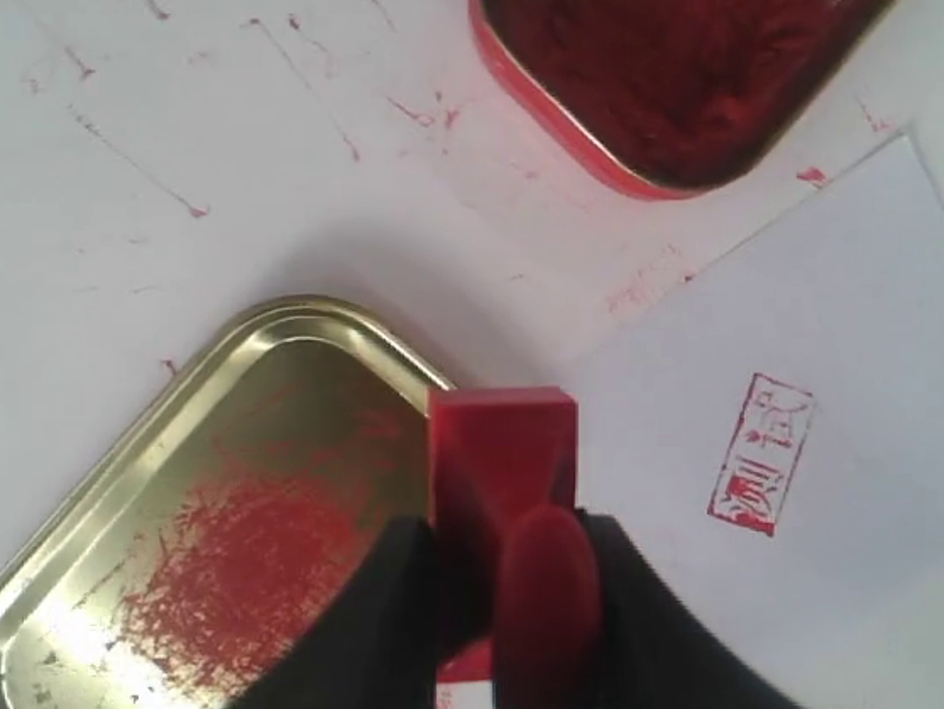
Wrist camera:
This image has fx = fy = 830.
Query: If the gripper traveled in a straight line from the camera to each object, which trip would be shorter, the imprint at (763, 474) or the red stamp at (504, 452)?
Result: the red stamp
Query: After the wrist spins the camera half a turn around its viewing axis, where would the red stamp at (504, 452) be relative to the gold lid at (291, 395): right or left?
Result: left
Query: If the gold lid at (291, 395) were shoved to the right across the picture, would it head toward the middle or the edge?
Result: the middle
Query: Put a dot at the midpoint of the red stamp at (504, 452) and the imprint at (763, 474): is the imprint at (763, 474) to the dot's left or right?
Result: right
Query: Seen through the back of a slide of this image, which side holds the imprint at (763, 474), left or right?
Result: left
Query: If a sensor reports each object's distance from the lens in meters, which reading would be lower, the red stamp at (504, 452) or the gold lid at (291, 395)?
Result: the red stamp
